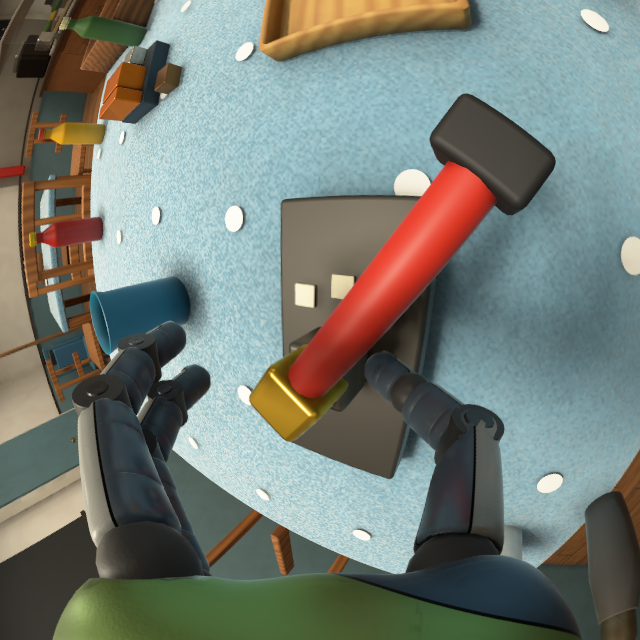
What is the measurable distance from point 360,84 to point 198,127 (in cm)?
20.3

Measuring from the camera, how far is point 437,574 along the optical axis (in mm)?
27

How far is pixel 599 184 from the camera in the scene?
9.8cm

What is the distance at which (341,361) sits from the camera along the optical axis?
111mm

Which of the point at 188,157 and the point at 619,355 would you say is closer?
the point at 619,355

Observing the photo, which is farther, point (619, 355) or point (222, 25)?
point (222, 25)

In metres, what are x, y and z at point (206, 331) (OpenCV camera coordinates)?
(-0.142, 0.014, 0.325)

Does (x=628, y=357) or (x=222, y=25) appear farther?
(x=222, y=25)

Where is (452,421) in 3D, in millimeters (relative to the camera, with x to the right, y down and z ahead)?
(43, 33, 78)

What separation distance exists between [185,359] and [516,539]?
480 mm

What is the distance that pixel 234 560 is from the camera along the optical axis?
110.6 cm

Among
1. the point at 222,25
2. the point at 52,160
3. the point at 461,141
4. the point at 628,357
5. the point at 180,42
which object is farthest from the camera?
the point at 52,160

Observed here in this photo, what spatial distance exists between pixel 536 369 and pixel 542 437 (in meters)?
0.065

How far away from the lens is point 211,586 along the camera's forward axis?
0.023m

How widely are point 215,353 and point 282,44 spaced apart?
1.126 feet

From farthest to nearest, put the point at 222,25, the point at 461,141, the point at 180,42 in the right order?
the point at 180,42, the point at 222,25, the point at 461,141

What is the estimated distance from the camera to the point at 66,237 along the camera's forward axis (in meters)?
0.385

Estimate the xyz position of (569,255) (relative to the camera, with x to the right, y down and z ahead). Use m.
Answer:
(0.164, -0.042, 0.125)

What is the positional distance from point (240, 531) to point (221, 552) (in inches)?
4.35

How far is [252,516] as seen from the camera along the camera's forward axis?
809 mm

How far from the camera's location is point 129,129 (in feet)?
1.096

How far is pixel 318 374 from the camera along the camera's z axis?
0.383 ft

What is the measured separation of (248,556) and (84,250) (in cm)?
177.9
